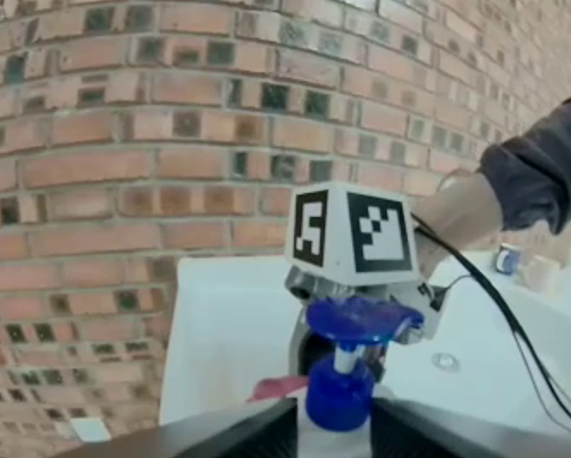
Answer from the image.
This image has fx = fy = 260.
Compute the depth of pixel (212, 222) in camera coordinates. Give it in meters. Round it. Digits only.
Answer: 0.48
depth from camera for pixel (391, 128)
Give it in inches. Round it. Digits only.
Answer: 20
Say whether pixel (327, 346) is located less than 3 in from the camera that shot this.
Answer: No
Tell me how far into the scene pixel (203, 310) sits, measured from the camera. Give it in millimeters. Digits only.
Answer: 379
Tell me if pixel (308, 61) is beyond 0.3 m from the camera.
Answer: Yes
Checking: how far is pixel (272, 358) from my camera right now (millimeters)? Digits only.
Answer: 301
